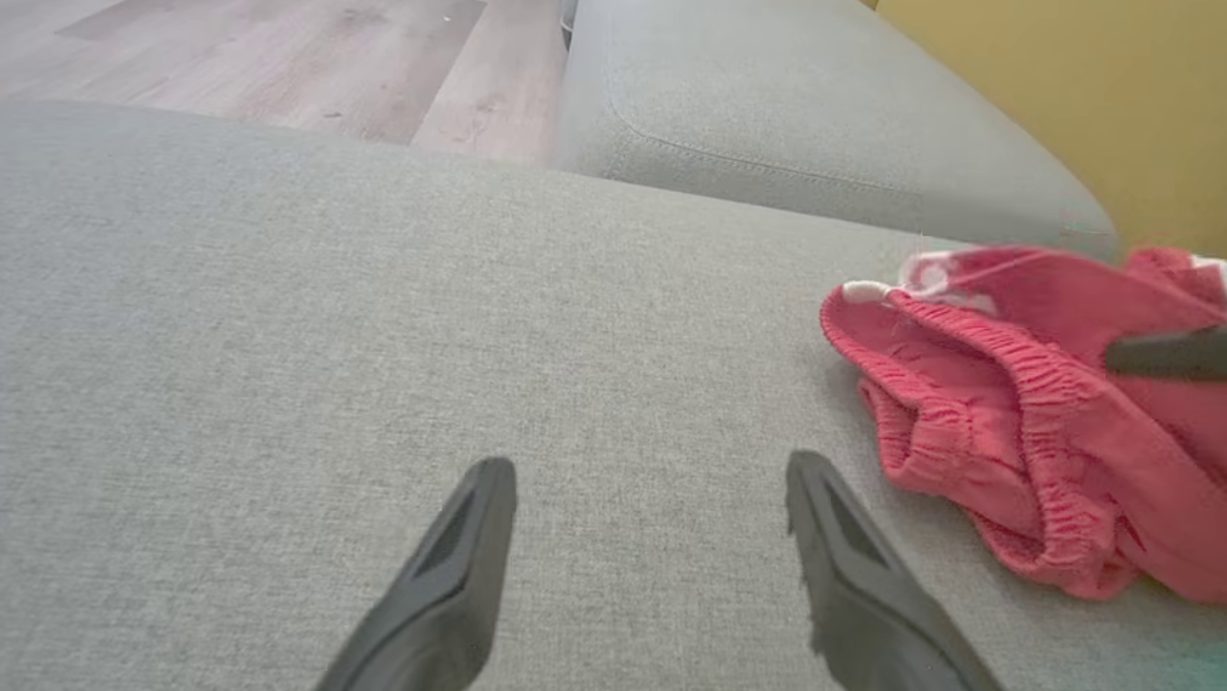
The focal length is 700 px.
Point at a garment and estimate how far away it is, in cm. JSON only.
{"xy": [1090, 442], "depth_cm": 21.1}
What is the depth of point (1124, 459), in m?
0.209
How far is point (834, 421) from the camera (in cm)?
26.0
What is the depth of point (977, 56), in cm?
107.1
